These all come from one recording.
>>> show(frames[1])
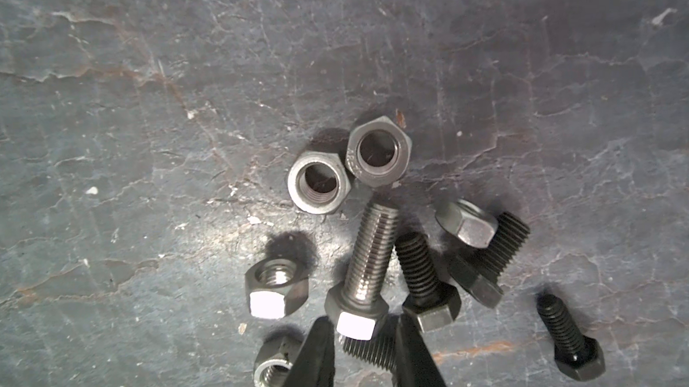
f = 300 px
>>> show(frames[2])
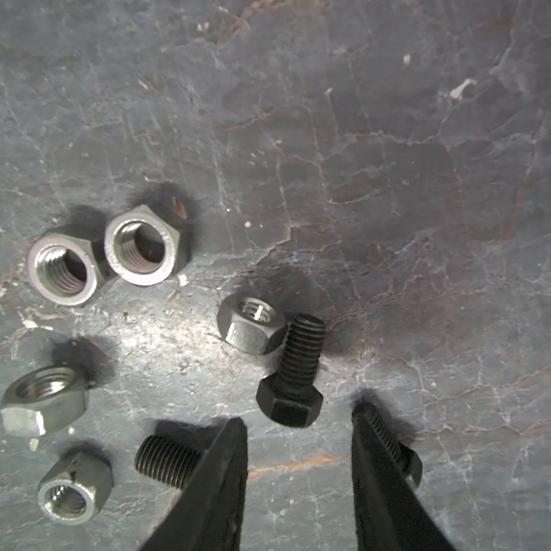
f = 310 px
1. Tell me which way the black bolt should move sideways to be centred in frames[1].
left
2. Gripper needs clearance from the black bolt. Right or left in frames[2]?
right
